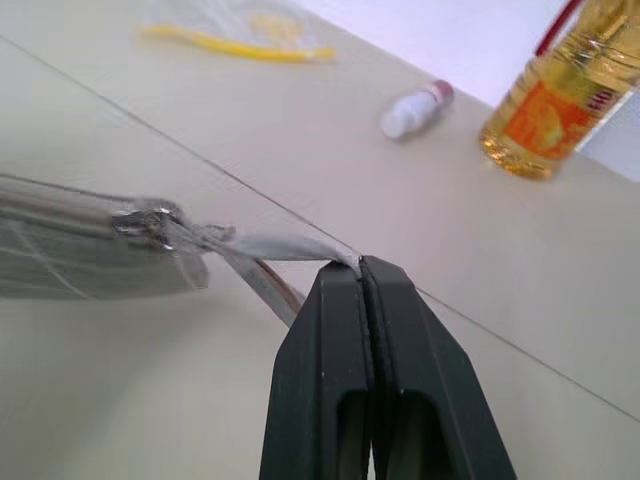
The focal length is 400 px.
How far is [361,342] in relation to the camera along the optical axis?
6.4cm

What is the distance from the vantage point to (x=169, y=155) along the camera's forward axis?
32.0cm

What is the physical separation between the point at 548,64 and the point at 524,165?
10.9 centimetres

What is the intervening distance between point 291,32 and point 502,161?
0.333 m

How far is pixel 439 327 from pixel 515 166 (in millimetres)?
444

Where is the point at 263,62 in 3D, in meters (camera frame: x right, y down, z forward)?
(-0.062, -0.213, 0.471)

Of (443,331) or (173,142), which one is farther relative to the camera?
(173,142)

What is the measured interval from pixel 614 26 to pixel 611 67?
3.4cm

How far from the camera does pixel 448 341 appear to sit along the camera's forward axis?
6.7cm

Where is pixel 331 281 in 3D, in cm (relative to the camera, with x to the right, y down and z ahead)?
(0.3, 0.8, 7.8)

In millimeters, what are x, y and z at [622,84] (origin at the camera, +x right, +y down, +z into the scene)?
(286, -145, 364)

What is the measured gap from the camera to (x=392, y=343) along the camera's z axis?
6.3 cm

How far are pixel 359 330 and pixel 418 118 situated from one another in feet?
1.418

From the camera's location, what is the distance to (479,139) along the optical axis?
465mm

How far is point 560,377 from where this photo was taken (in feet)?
0.894

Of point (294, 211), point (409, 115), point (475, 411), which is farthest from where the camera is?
point (409, 115)

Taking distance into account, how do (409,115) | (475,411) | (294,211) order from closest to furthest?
1. (475,411)
2. (294,211)
3. (409,115)

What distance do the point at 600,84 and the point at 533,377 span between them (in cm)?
28.8

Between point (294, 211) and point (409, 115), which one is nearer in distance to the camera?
point (294, 211)

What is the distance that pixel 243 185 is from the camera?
0.319 metres

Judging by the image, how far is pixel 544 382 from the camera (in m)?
0.265

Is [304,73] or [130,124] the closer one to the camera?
[130,124]

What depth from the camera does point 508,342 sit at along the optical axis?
0.921 ft
